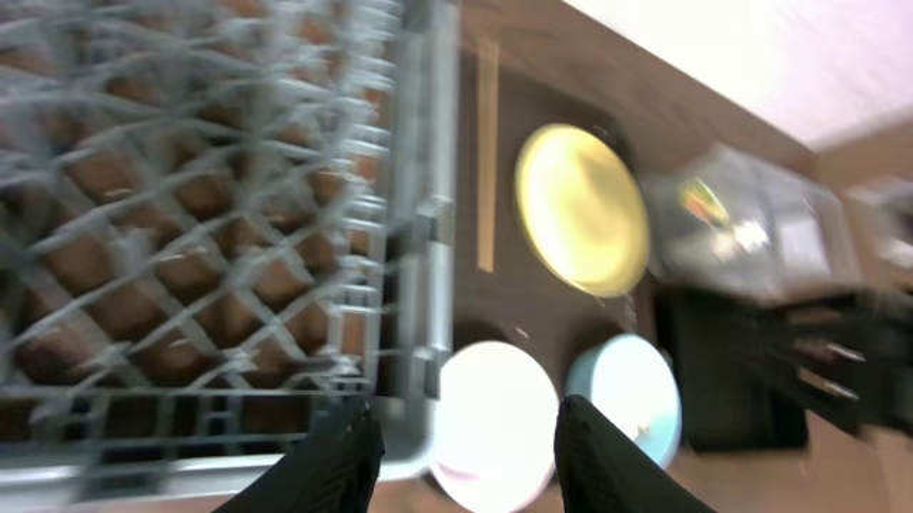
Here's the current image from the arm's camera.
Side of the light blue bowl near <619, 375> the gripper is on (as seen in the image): left
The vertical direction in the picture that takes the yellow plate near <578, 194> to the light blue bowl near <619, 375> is down.
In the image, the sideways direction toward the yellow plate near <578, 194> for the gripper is right.
